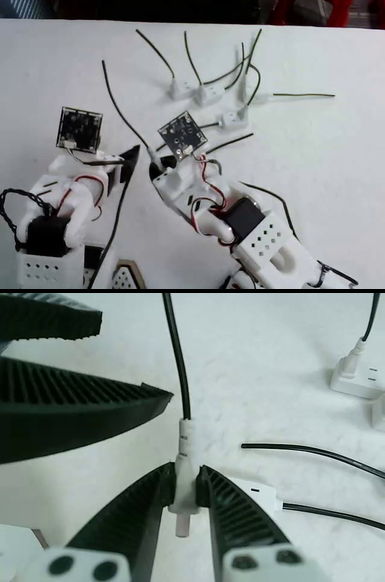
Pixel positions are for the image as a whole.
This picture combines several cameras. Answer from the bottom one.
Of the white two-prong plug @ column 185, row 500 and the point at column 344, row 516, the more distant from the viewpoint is the point at column 344, row 516.
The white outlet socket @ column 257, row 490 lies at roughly 248 millimeters from the camera.
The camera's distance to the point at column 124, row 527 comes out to 90 millimeters.
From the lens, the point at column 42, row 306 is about 108 millimeters away.
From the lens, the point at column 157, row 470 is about 127 millimeters away.
